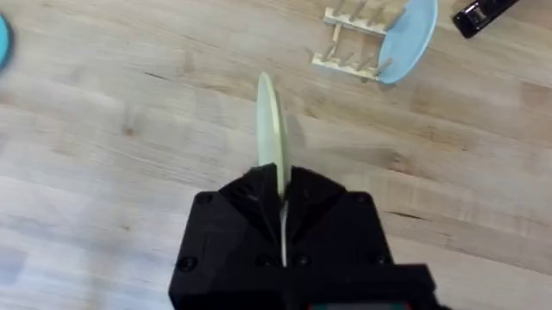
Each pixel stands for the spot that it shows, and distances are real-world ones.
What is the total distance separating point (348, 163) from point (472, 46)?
260 mm

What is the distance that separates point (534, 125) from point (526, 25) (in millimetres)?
153

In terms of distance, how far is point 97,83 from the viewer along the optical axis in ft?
1.413

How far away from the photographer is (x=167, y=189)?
429 millimetres

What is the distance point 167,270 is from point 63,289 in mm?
136

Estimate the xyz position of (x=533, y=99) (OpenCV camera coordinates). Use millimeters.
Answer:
(381, -77, 473)

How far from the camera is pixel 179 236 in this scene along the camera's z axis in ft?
1.400

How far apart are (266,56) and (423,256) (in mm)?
362

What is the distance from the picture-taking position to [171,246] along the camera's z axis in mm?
425

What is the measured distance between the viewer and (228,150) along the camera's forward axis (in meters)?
0.438

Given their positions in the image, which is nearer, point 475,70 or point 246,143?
point 246,143

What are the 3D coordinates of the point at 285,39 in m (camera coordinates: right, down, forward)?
(0.008, -0.160, 0.452)

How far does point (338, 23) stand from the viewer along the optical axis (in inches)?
17.66

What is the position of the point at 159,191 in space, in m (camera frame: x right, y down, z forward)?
(-0.162, 0.056, 0.428)

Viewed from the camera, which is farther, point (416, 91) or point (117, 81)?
point (416, 91)

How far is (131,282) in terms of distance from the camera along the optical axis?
419mm

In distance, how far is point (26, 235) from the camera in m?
0.414

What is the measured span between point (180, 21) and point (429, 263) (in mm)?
490

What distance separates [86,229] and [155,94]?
0.203 m

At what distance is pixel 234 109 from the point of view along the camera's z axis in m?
0.441
